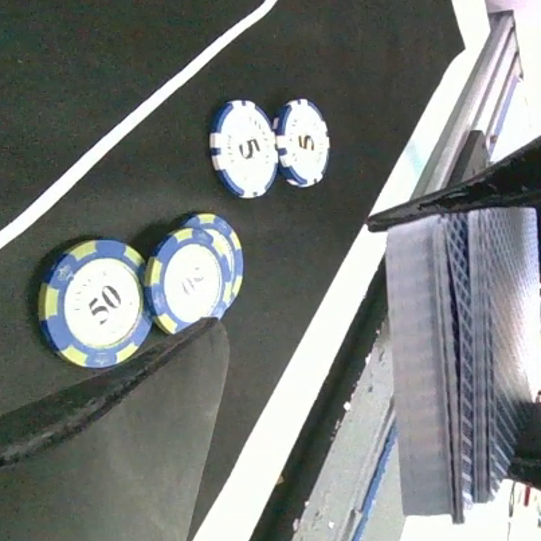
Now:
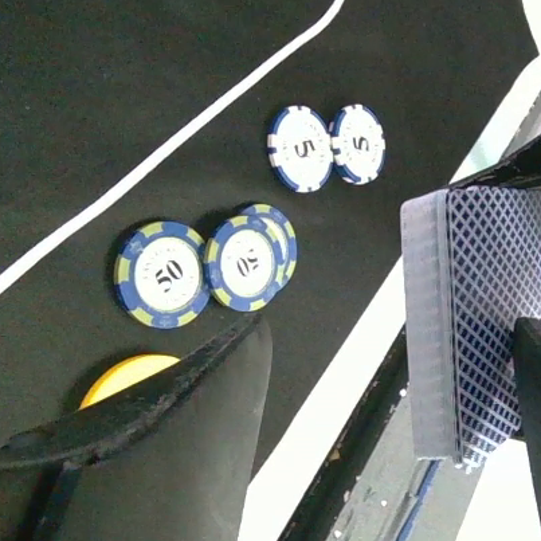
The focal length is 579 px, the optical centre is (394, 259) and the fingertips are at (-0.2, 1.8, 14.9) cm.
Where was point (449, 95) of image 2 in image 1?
[385, 90]
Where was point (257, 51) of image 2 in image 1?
[196, 39]
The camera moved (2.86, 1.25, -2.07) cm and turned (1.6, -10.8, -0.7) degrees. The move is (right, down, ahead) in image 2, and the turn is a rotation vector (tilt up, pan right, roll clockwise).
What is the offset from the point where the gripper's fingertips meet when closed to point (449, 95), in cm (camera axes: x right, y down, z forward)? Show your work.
Match in image 1: (385, 90)
Lens distortion: small
With the camera's turn undone = (385, 90) rotated by (-1.6, 10.8, 0.7) degrees = (497, 106)
Parallax in x = 497 - 449 = 48 px
Pixels from centre = 497 - 394 = 103 px
Depth = (focal length * move right - pixels from centre * move ahead) / parallax = (579 * 2.86 - 103 * (-2.07)) / 48 = (1655.94 - (-213.21)) / 48 = 1869.15 / 48 = 38.9 cm
Right of the camera = (x - centre x) * depth / focal length = (449 - 394) * 38.9 / 579 = 3.7 cm
Down from the camera = (y - centre y) * depth / focal length = (95 - 259) * 38.9 / 579 = -11.0 cm
From the fingertips = (right, down, depth) - fingertips = (3.7, -11.0, 38.9) - (-0.2, 1.8, 14.9) = (3.9, -12.8, 24.0) cm
Between the fingers? no
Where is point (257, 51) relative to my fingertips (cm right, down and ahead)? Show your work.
Match in image 1: (196, 39)
Lens distortion: small
With the camera's turn undone = (196, 39) rotated by (-1.6, 10.8, 0.7) degrees = (316, 65)
Parallax in x = 316 - 257 = 59 px
Pixels from centre = 316 - 394 = -78 px
Depth = (focal length * move right - pixels from centre * move ahead) / parallax = (579 * 2.86 - (-78) * (-2.07)) / 59 = (1655.94 - 161.46) / 59 = 1494.48 / 59 = 25.3 cm
Right of the camera = (x - centre x) * depth / focal length = (257 - 394) * 25.3 / 579 = -6.0 cm
Down from the camera = (y - centre y) * depth / focal length = (51 - 259) * 25.3 / 579 = -9.1 cm
From the fingertips = (right, down, depth) - fingertips = (-6.0, -9.1, 25.3) - (-0.2, 1.8, 14.9) = (-5.8, -10.9, 10.4) cm
Between the fingers? no
